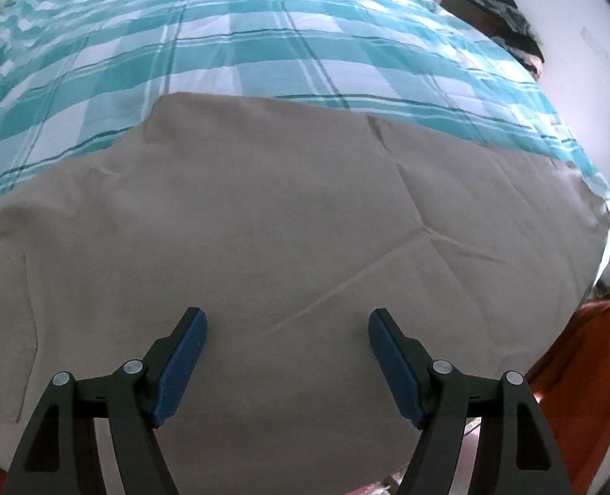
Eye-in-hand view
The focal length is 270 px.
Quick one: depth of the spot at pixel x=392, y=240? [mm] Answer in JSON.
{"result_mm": 159}

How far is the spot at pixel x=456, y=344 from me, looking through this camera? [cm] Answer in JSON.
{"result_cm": 12.9}

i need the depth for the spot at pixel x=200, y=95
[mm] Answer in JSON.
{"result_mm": 183}

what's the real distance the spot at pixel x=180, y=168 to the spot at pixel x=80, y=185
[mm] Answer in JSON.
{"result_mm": 80}

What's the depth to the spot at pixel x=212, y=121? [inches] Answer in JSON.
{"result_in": 7.2}

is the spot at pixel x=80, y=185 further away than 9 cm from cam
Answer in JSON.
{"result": true}

